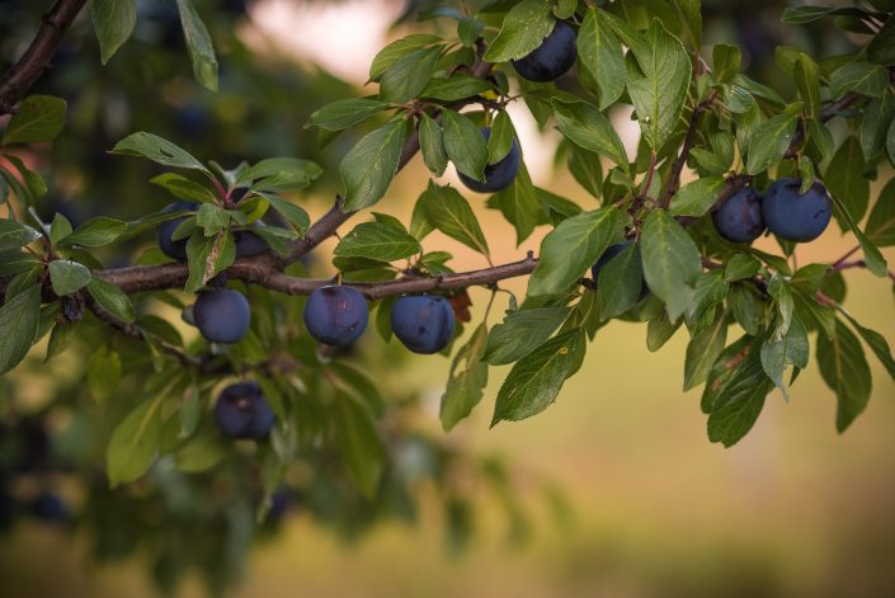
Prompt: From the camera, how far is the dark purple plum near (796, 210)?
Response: Estimated at 0.714 metres.

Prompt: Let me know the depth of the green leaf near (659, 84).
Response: The camera is 0.695 metres from the green leaf near (659, 84).

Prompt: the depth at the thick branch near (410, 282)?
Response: Looks like 0.758 metres.

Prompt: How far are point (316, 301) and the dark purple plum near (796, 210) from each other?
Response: Straight line: 0.230 metres.

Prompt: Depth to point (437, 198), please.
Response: 0.812 metres from the camera.

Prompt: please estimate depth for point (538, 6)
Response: 0.716 metres from the camera.

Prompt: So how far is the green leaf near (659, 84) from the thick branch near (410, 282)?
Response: Roughly 0.156 metres in a straight line.

